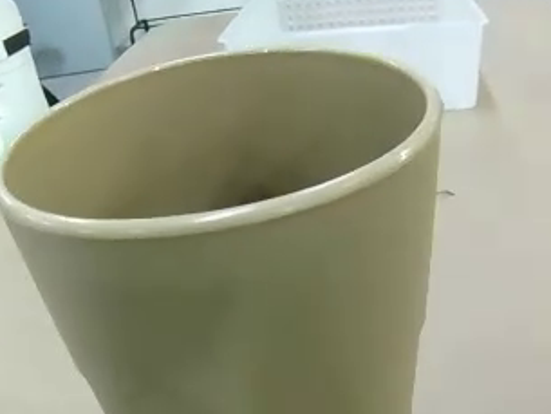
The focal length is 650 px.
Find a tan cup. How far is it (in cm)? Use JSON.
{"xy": [221, 216], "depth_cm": 8.7}
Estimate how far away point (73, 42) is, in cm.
390.6
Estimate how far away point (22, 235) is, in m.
0.102
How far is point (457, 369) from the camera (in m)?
0.269
